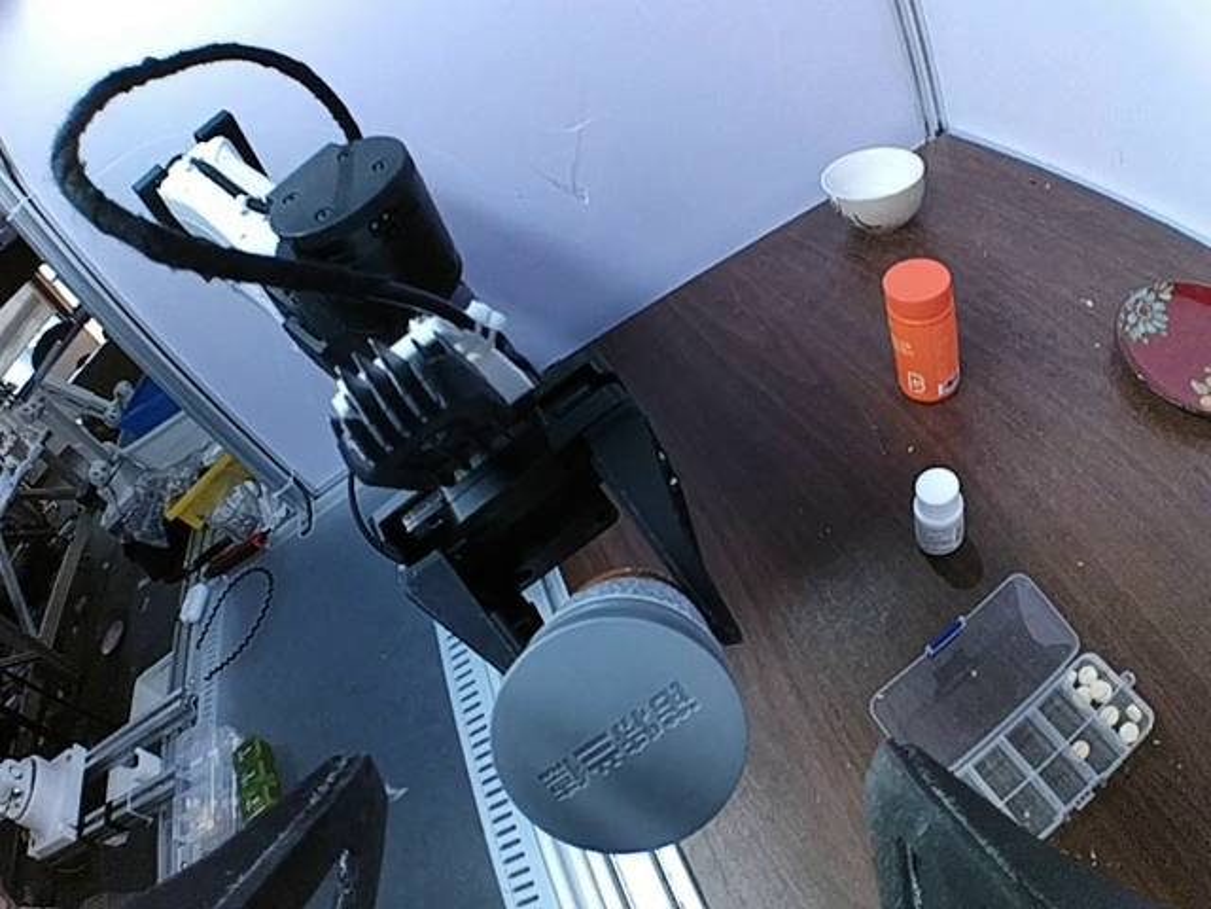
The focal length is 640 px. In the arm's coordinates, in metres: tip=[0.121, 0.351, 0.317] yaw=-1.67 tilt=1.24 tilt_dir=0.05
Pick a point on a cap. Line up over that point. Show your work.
Cap: pixel (619, 711)
Where the gripper would land: (684, 825)
Gap right in the image: about -0.005 m
Gap up in the image: about 0.020 m
Image right, in the arm's axes = (cos(yaw), sin(yaw)) = (cos(-1.67), sin(-1.67)) = (-0.099, -0.995)
Image up, in the arm's axes = (-sin(yaw), cos(yaw)) = (0.995, -0.099)
Move = gap right * image right + gap up * image up = -0.005 * (-0.099, -0.995) + 0.020 * (0.995, -0.099) = (0.020, 0.003) m
Goal = tip + move = (0.121, 0.351) + (0.020, 0.003) = (0.141, 0.354) m
Distance to move = sqrt(0.020^2 + 0.003^2) = 0.02022 m
Lined up to begin with (within 0.02 m)? 0.02022 >= 0.02, so no
